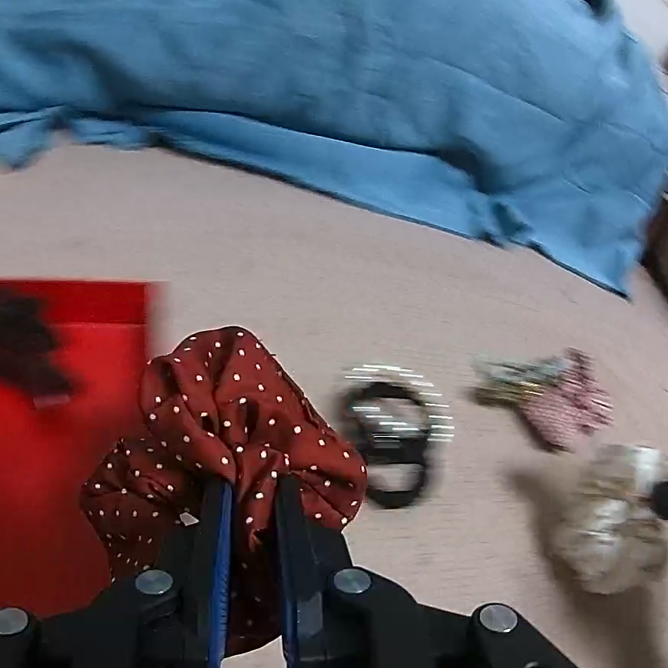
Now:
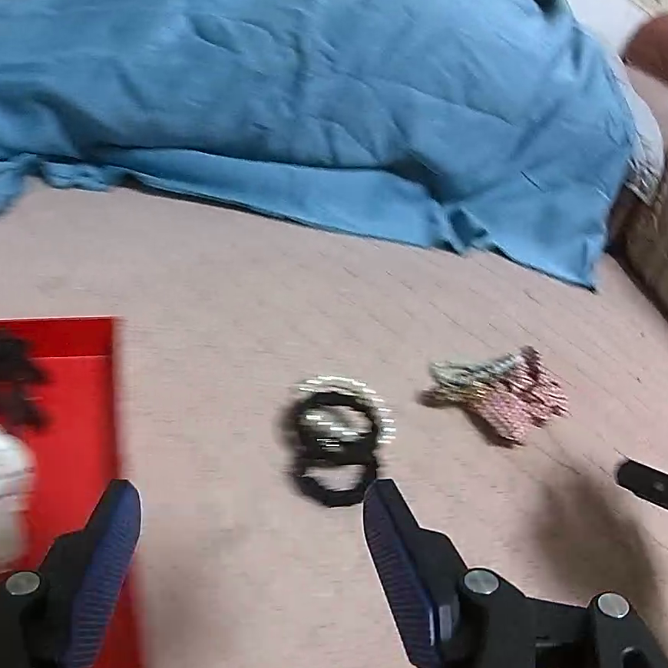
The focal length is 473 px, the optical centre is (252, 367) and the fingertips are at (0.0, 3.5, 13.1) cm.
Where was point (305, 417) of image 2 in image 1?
[352, 408]
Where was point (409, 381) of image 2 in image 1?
[455, 375]
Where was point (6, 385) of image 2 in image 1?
[20, 354]
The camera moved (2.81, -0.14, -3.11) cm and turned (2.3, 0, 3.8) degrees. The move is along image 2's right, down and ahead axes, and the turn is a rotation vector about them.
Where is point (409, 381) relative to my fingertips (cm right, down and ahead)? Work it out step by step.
Same point in image 1: (455, 375)
Lens distortion: too large to triangulate
Depth ≈ 34.8 cm
Right of the camera ≈ 12.0 cm
Down from the camera ≈ 1.1 cm
From the fingertips = (right, down, depth) - fingertips = (12.0, 1.1, 34.8) - (0.0, 3.5, 13.1) = (12.0, -2.4, 21.7) cm
Between the fingers? no
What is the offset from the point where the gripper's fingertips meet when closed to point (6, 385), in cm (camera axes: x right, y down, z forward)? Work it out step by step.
Same point in image 1: (20, 354)
Lens distortion: too large to triangulate
Depth ≈ 25.5 cm
Right of the camera ≈ -14.7 cm
Down from the camera ≈ 1.1 cm
From the fingertips = (right, down, depth) - fingertips = (-14.7, 1.1, 25.5) - (0.0, 3.5, 13.1) = (-14.7, -2.4, 12.4) cm
Between the fingers? no
